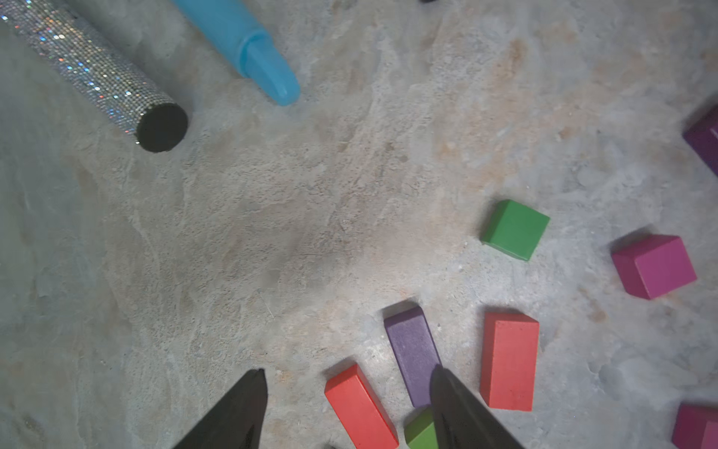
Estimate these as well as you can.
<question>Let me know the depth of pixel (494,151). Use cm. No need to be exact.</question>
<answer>17 centimetres</answer>
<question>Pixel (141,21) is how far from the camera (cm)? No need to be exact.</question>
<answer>19 centimetres</answer>
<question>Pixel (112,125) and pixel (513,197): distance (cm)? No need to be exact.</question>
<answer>30 centimetres</answer>
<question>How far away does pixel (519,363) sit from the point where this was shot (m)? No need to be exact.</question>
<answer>0.17 metres</answer>
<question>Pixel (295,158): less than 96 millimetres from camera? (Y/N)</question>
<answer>N</answer>
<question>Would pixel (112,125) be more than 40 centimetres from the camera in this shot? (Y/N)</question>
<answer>N</answer>
